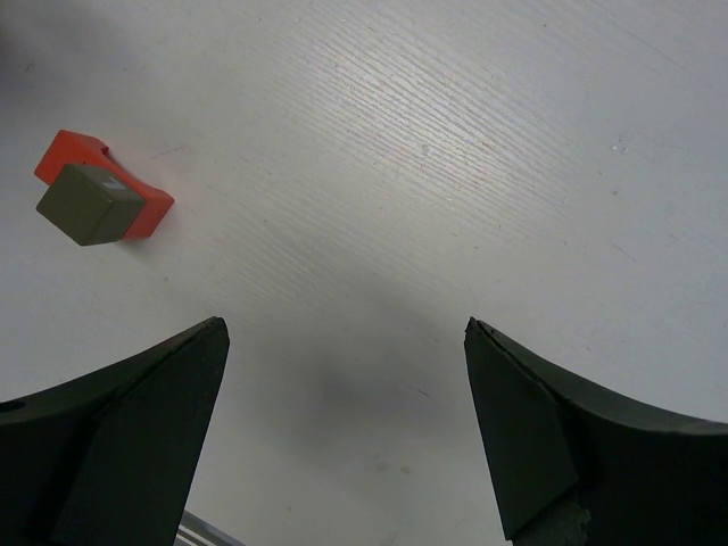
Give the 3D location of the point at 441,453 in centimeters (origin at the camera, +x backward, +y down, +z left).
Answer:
(-27.7, 10.8, -4.8)

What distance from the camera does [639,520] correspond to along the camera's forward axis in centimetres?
6.1

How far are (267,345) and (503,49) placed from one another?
215mm

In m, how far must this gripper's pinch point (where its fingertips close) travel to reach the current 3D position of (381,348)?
0.123

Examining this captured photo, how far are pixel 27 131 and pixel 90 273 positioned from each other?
9.1 centimetres

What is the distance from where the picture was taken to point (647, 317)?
0.837 feet

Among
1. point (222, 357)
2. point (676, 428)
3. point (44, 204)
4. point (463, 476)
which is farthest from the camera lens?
point (463, 476)

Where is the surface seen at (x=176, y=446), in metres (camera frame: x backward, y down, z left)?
(-0.110, 0.041, 0.047)

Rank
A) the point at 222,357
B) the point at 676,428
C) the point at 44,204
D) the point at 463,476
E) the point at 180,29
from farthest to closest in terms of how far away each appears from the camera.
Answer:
1. the point at 463,476
2. the point at 180,29
3. the point at 44,204
4. the point at 222,357
5. the point at 676,428

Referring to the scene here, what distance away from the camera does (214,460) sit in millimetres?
289

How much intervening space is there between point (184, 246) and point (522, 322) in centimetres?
20.6

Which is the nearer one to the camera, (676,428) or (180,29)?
(676,428)

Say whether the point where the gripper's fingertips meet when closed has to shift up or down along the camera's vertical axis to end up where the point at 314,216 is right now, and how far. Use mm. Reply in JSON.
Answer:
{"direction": "up", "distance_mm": 53}

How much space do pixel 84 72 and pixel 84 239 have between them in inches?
4.53

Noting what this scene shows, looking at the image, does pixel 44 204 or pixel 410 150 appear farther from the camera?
pixel 410 150

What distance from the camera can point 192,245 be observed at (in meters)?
0.267

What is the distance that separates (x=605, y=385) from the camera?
263mm

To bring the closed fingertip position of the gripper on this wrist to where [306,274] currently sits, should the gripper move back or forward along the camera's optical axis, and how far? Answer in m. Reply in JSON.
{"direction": "forward", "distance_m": 0.116}

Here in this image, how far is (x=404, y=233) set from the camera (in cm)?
25.8

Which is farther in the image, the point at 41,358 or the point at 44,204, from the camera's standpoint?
the point at 41,358

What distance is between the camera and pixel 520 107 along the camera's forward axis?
0.795 feet

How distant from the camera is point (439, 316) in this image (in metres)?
0.264

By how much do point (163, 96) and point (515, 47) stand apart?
0.654ft

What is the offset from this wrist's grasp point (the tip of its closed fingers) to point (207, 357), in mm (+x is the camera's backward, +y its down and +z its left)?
(19, 6, 40)

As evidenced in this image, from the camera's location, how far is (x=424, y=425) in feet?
0.902

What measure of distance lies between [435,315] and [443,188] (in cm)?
7.4

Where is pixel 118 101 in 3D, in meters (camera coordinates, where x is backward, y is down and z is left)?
(-0.257, -0.104, 0.143)
